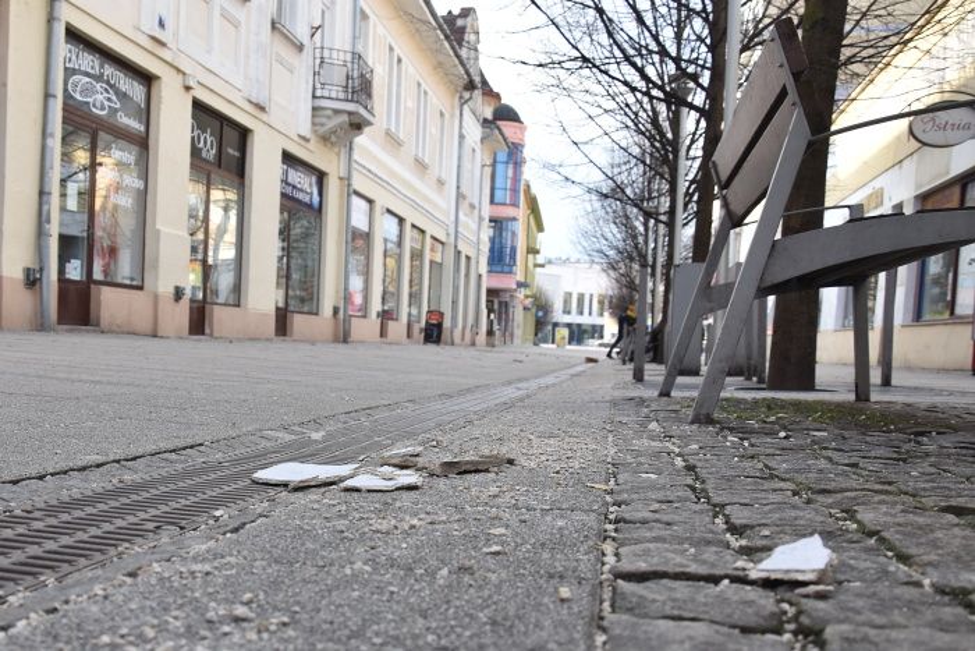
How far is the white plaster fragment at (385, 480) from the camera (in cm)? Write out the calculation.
Edges: (338, 483), (422, 483)
Actual span ≈ 25.2 cm
Span in pixels = 422 - 338 = 84 px
Focal length ≈ 840 px
Depth = focal length * actual span / span in pixels = 840 * 25.2 / 84 = 252.0 cm
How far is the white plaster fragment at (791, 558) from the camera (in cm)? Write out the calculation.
Edges: (751, 578), (833, 552)
Actual span ≈ 17.1 cm
Span in pixels = sqrt((833 - 751)^2 + (578 - 552)^2) = 86 px
Depth = focal length * actual span / span in pixels = 840 * 17.1 / 86 = 167.0 cm
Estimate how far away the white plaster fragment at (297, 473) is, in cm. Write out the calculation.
Edges: (252, 473), (352, 473)
Actual span ≈ 31.2 cm
Span in pixels = 352 - 252 = 100 px
Depth = focal length * actual span / span in pixels = 840 * 31.2 / 100 = 262.1 cm
